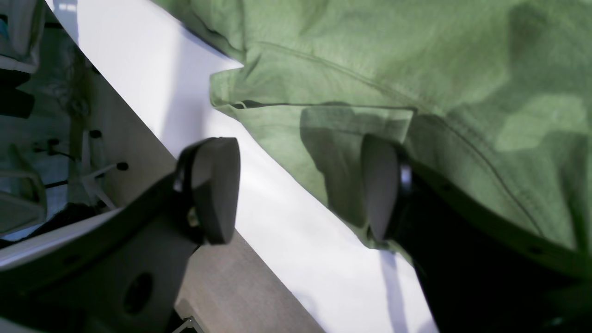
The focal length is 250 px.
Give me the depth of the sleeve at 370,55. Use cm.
Close to 15.3cm.

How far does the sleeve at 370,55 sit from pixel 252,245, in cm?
I'd say 19.8cm.

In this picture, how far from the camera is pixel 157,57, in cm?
I'd say 24.9cm.

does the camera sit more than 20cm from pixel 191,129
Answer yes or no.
yes

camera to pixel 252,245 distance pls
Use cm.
The camera is 25.3cm from pixel 252,245.

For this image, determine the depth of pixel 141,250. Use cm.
Roughly 6.4cm.

